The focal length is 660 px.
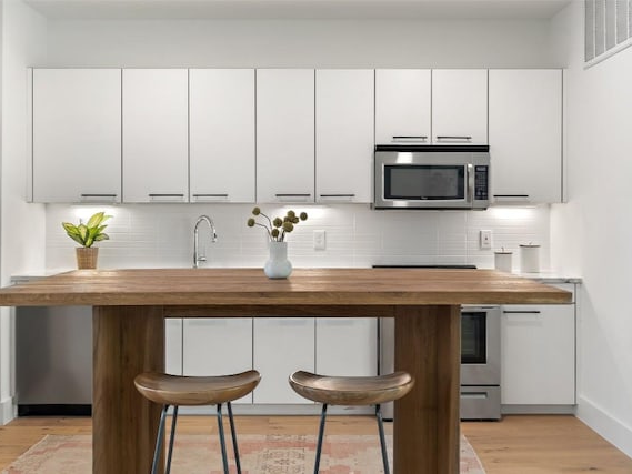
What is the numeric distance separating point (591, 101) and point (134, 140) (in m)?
2.89

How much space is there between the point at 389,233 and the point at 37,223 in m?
2.46

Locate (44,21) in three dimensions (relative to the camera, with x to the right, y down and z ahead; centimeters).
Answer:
(-190, -151, 461)

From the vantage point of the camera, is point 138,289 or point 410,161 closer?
point 138,289

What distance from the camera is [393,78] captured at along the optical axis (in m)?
4.35

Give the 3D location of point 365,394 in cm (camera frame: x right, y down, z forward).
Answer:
(16, 51, 214)

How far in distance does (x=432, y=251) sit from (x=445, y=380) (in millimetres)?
2274

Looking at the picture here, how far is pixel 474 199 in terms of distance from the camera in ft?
14.1

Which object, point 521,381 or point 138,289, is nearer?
point 138,289

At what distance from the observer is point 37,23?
4511mm

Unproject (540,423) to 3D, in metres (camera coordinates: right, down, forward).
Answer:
(1.39, 1.16, 4.09)

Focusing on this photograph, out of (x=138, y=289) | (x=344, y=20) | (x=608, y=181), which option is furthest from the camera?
(x=344, y=20)

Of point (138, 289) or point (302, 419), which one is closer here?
point (138, 289)

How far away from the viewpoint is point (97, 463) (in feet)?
8.09

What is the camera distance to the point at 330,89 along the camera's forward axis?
4.35m

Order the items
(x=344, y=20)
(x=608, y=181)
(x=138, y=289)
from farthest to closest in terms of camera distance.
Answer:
(x=344, y=20)
(x=608, y=181)
(x=138, y=289)

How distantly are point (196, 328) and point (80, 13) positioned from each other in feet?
7.58

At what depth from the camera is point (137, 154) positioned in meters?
4.36

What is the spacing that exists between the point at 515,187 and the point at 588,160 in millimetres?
492

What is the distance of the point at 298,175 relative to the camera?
4363 millimetres

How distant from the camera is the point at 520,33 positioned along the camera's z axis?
4670 mm

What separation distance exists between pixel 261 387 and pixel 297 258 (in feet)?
3.24

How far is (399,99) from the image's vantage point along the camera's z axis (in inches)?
171
